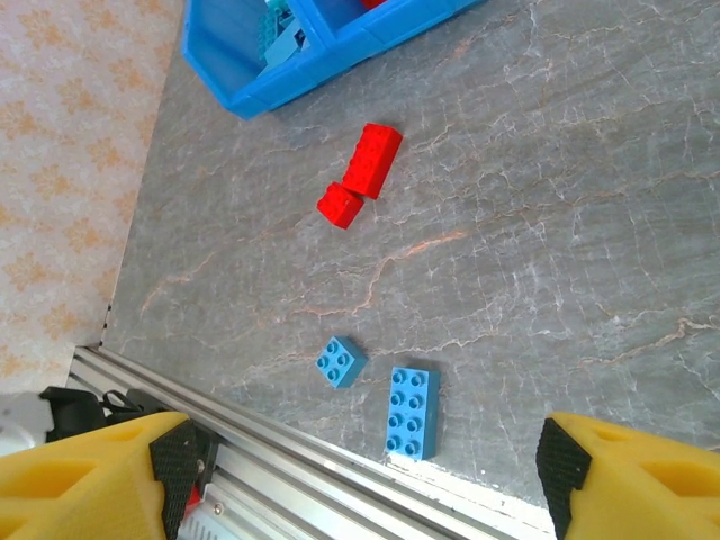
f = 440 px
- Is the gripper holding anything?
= No, the gripper's yellow fingers are open and empty.
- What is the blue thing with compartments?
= It is a plastic bin with toy bricks inside.
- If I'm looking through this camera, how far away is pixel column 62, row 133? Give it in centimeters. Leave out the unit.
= 68.4
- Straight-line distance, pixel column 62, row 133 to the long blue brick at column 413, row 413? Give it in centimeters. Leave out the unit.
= 70.1
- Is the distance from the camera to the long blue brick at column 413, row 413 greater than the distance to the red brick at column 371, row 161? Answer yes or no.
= no
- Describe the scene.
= Two red and two blue toy bricks lie on a grey, marble-patterned surface, with a blue bin holding more pieces at the top. A metal rail runs along the bottom left, beside a patterned floral surface. Two yellow gripper fingers reach in from the lower corners.
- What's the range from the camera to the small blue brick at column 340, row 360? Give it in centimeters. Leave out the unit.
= 37.0
